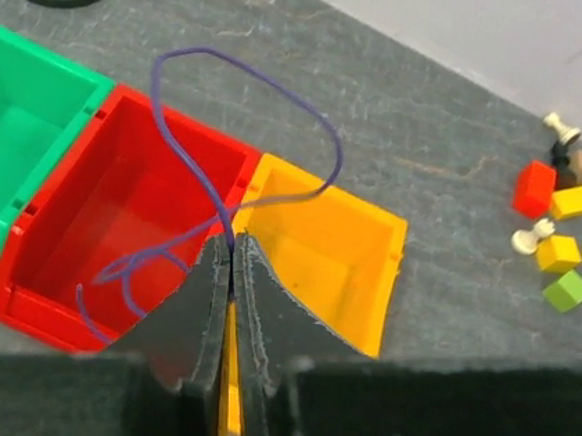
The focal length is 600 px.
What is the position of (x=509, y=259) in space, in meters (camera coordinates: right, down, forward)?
(0.200, 0.037, 0.577)

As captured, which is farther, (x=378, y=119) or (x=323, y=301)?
(x=378, y=119)

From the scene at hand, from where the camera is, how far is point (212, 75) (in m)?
0.574

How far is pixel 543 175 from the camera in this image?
61.3cm

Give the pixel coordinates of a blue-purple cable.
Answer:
(263, 80)

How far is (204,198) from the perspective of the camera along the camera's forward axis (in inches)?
19.62

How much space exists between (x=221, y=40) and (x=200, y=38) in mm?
22

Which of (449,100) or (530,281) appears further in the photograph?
(449,100)

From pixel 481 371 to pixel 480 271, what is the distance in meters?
0.548

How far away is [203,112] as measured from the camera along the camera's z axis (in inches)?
21.51

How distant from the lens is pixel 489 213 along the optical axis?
598 millimetres

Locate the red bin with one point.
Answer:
[69,219]

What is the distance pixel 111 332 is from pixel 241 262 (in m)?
0.283

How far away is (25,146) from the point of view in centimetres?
46.8

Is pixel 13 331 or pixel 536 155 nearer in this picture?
pixel 13 331

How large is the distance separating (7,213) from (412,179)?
0.373 metres

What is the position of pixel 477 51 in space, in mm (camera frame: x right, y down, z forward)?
(204, -184, 669)

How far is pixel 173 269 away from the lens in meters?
0.459

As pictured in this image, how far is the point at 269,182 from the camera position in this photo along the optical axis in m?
0.440
